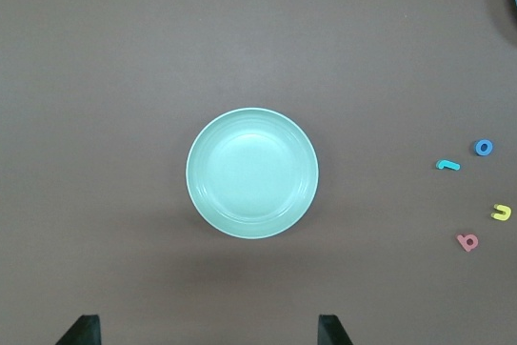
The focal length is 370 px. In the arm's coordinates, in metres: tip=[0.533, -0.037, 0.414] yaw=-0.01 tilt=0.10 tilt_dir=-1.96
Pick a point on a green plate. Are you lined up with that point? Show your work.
Green plate: pixel (251, 172)
Going straight down, the gripper lands at: (236, 176)
Offset right in the picture ≈ 0.024 m
Offset up in the picture ≈ 0.005 m
Picture right, in the arm's axes = (cos(yaw), sin(yaw)) = (cos(-0.01), sin(-0.01)) = (1.000, -0.010)
Picture up, in the arm's axes = (-sin(yaw), cos(yaw)) = (0.010, 1.000)
Move = offset right * picture right + offset up * picture up = 0.024 * (1.000, -0.010) + 0.005 * (0.010, 1.000) = (0.024, 0.005) m
Target = tip + move = (0.533, -0.037) + (0.024, 0.005) = (0.557, -0.032) m
Length of the move = sqrt(0.024^2 + 0.005^2) = 0.025 m
Lined up (within 0.02 m)? 0.025 >= 0.02, so no
